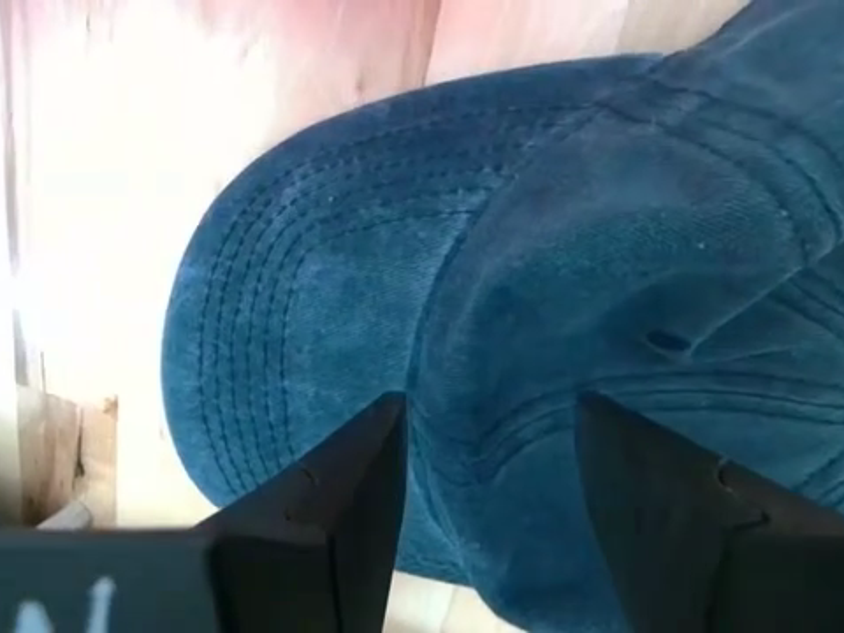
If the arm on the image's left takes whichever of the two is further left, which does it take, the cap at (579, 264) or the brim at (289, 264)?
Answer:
The brim.
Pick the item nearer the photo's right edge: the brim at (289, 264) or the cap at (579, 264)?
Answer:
The cap.
